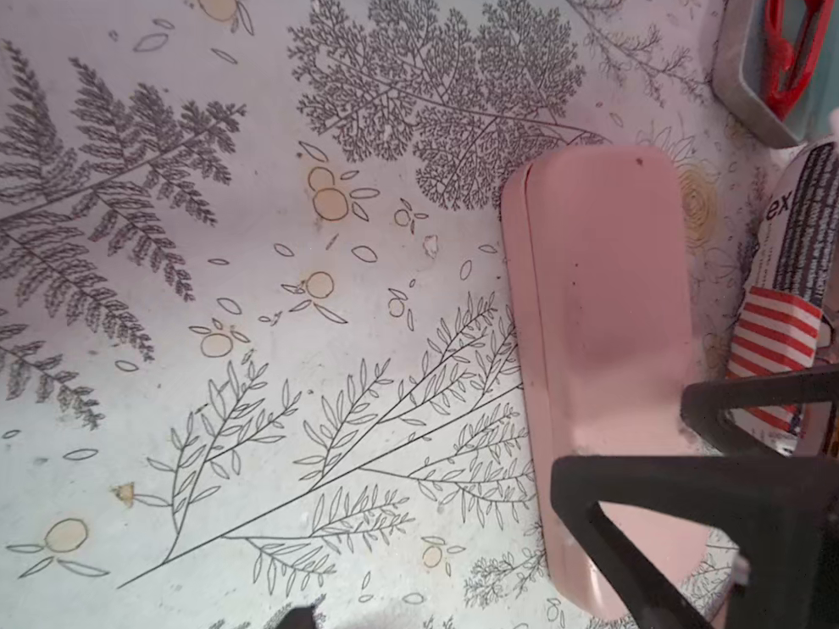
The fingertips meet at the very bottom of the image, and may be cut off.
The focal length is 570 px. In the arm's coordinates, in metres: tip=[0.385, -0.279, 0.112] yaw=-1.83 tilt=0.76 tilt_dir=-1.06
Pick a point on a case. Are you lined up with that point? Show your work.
Case: pixel (608, 345)
Where the gripper would land if lowered vertically: (315, 488)
Gap right in the image ≈ 0.095 m
Gap up in the image ≈ 0.041 m
Image right, in the arm's axes = (cos(yaw), sin(yaw)) = (cos(-1.83), sin(-1.83)) = (-0.256, -0.967)
Image up, in the arm's axes = (-sin(yaw), cos(yaw)) = (0.967, -0.256)
Move = gap right × image right + gap up × image up = 0.095 × (-0.256, -0.967) + 0.041 × (0.967, -0.256) = (0.015, -0.102) m
Target = tip + move = (0.385, -0.279) + (0.015, -0.102) = (0.400, -0.381) m
Length of the move = √(0.015² + (-0.102)²) = 0.103 m
Lined up (within 0.02 m)? 0.103 ≥ 0.02, so no
